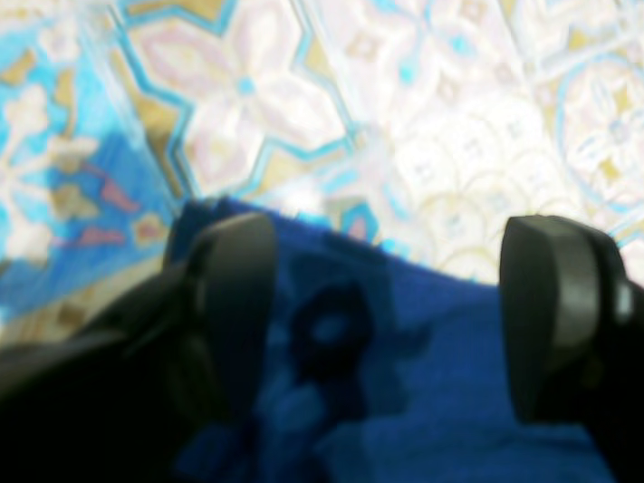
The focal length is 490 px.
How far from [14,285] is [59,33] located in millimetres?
92

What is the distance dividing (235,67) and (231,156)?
3.7 cm

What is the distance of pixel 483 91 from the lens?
238mm

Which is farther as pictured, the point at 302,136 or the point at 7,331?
the point at 302,136

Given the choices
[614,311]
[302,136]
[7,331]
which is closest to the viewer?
[614,311]

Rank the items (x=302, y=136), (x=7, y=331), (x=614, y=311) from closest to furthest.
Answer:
(x=614, y=311) → (x=7, y=331) → (x=302, y=136)

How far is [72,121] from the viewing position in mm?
197

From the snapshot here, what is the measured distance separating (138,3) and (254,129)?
61 mm

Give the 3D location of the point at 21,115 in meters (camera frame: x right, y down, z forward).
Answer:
(-0.103, -0.043, 0.194)

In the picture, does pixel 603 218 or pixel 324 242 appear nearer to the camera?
pixel 324 242

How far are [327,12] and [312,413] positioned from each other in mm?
171

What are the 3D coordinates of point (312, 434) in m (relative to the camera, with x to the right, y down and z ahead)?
(-0.003, 0.073, 0.184)

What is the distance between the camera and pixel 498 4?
0.246 metres

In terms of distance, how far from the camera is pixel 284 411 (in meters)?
0.186

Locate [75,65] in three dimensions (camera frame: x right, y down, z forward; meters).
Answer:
(-0.087, -0.063, 0.200)

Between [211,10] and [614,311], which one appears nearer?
[614,311]

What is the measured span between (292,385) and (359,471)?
0.042 metres

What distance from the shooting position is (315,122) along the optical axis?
0.713 feet

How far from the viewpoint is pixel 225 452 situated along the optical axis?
0.172 m

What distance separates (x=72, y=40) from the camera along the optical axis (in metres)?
0.201

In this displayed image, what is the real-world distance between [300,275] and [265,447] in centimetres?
6.7

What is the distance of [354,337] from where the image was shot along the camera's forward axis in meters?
0.206

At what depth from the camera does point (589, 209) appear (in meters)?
0.244
